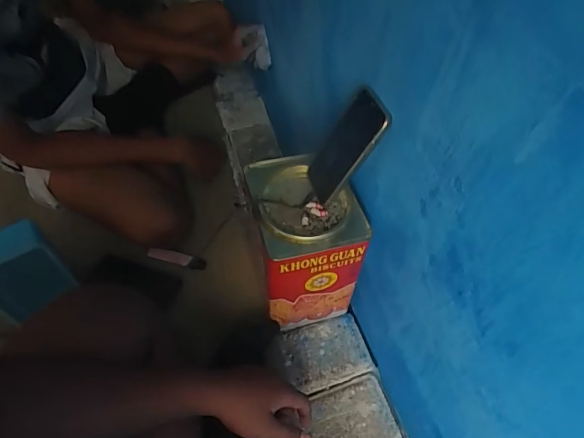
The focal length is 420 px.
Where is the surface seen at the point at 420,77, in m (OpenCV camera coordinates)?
(0.120, -0.132, 0.392)

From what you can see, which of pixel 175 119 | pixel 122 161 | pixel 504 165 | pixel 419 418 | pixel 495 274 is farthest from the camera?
pixel 175 119

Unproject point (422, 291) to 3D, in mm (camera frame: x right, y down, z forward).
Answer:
(151, 83, 475)

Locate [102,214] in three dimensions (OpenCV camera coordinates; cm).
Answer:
(-33.6, -0.7, 75.8)

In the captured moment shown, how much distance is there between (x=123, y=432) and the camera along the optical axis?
0.432 metres

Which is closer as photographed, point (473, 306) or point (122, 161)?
point (473, 306)

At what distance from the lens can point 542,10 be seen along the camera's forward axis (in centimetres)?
25.6

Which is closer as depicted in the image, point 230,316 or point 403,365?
point 403,365

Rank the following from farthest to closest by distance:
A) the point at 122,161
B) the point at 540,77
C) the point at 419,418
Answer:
1. the point at 122,161
2. the point at 419,418
3. the point at 540,77

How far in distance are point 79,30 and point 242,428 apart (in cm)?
89.6

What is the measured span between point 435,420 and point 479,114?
382 mm

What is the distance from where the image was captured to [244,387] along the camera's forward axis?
1.607 ft

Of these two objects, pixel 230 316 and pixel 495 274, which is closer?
pixel 495 274

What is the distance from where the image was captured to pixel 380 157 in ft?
1.579

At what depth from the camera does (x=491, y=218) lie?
33.6 cm

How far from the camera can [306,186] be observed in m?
0.581

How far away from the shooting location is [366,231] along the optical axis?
54.3 cm

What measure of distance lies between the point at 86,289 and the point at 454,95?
58.1 cm

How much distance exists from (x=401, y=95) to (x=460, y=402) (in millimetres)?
341

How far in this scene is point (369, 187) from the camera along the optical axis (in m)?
0.554

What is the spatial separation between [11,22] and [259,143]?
19.75 inches

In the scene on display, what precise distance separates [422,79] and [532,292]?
0.690 feet

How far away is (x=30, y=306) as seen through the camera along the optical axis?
639 millimetres
